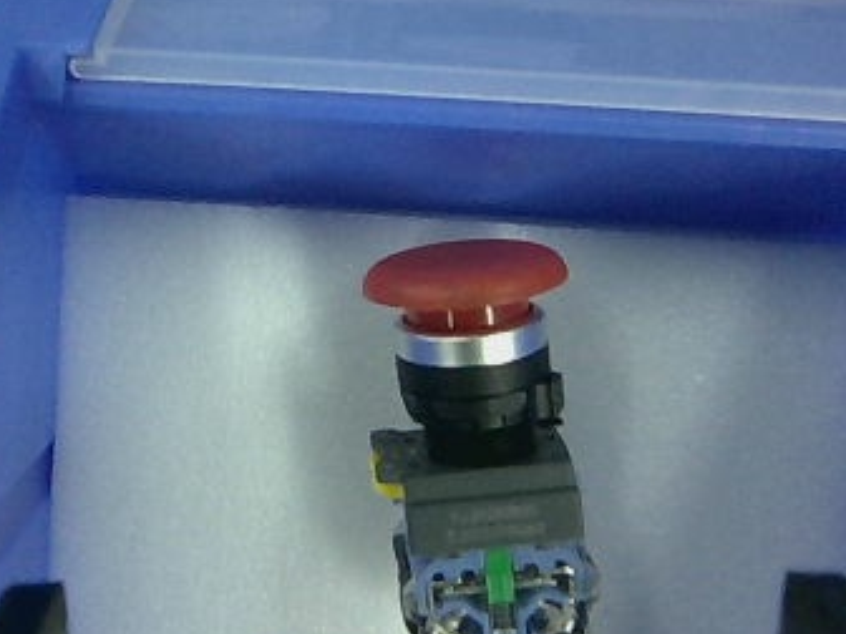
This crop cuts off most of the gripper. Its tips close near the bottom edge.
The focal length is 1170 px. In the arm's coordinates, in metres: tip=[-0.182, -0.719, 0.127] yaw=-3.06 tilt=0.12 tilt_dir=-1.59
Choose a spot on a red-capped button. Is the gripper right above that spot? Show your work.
Red-capped button: pixel (469, 285)
Going straight down, the gripper lands at: (393, 495)
Error right in the image ≈ 0.015 m
Error up in the image ≈ 0.039 m
Image right, in the arm's axes = (cos(yaw), sin(yaw)) = (cos(-3.06), sin(-3.06)) = (-0.997, -0.082)
Image up, in the arm's axes = (-sin(yaw), cos(yaw)) = (0.082, -0.997)
Move = error right · image right + error up · image up = 0.015 · (-0.997, -0.082) + 0.039 · (0.082, -0.997) = (-0.012, -0.040) m
Target = tip + move = (-0.182, -0.719) + (-0.012, -0.040) = (-0.194, -0.759) m
Length of the move = √((-0.012)² + (-0.040)²) = 0.042 m
Lined up (within 0.02 m)? 0.042 ≥ 0.02, so no
